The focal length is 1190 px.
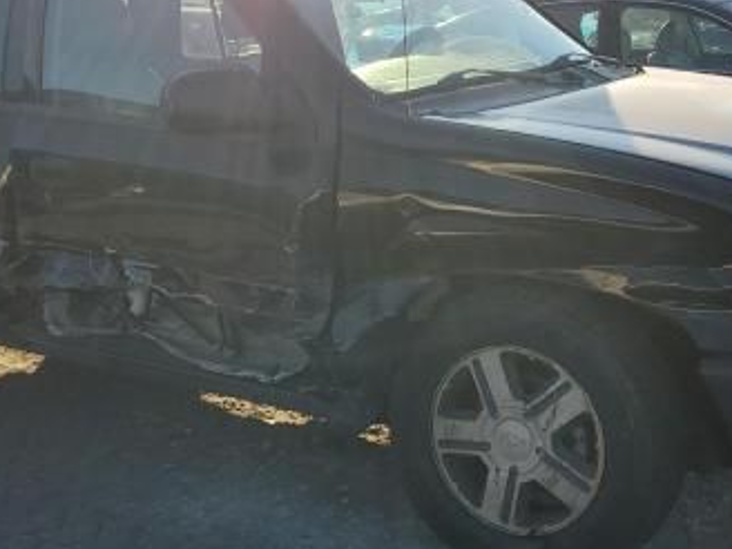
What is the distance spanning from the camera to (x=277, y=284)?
3504mm

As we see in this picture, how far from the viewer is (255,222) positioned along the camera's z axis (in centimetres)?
349

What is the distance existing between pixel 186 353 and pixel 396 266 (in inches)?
33.6

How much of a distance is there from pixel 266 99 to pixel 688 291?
132 cm

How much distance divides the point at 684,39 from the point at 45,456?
4627 mm

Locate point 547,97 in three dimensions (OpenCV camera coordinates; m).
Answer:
(0.57, -0.55, 3.69)

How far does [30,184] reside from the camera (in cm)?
397

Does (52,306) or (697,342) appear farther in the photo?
(52,306)

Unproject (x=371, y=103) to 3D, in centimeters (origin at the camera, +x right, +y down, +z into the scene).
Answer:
(2, -48, 337)

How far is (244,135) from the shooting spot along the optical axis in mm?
3465

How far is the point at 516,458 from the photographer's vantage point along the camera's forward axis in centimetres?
323

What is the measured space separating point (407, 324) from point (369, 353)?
0.50 feet

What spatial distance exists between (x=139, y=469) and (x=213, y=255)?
1.02 metres

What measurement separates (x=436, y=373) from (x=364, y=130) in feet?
2.34

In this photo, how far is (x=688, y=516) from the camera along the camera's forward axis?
12.1ft

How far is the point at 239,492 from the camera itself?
3991 millimetres

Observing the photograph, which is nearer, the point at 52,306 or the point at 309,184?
the point at 309,184

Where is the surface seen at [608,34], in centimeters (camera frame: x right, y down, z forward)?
(148, -147, 727)

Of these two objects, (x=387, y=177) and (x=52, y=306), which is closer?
(x=387, y=177)

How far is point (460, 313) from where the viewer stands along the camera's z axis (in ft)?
10.6

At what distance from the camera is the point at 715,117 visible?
349 cm
